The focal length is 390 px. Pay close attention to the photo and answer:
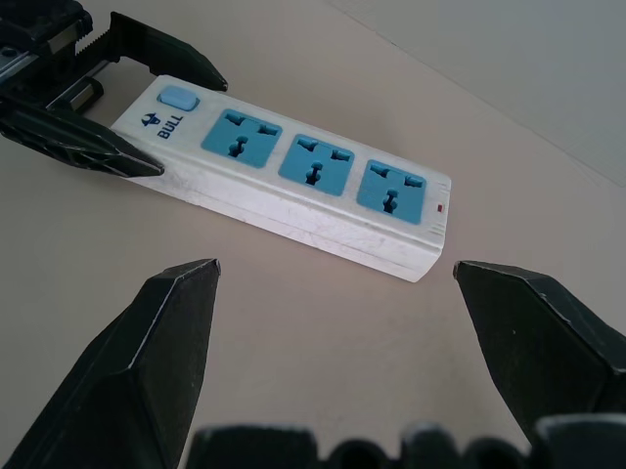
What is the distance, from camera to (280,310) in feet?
0.67

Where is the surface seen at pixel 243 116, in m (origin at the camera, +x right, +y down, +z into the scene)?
(-0.036, -0.067, 0.217)

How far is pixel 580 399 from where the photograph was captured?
0.201ft

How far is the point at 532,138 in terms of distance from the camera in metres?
0.34

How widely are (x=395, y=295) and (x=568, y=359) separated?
6.36 inches

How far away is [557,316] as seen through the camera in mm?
66

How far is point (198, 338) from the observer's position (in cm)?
8.4

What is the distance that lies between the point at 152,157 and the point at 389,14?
28.7 cm

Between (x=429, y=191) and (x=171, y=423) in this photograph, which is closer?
(x=171, y=423)

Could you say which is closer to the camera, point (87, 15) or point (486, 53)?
point (87, 15)

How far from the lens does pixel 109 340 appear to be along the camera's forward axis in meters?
0.06

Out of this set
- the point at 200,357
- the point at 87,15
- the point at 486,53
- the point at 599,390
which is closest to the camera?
the point at 599,390

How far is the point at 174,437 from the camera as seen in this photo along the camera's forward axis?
6.9 cm

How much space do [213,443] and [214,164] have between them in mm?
163

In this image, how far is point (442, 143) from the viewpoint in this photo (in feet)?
1.01

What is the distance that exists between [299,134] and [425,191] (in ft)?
0.26

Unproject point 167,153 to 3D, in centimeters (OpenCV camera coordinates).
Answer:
(-7.0, -4.1, 19.4)

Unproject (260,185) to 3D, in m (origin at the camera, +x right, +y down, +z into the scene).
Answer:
(-0.024, -0.025, 0.197)

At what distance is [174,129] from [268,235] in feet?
0.25

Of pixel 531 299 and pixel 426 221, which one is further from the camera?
pixel 426 221

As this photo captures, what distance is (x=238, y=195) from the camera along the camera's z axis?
20.5 centimetres

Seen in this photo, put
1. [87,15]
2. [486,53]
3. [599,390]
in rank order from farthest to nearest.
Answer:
[486,53] > [87,15] > [599,390]

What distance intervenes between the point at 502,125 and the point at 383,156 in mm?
181
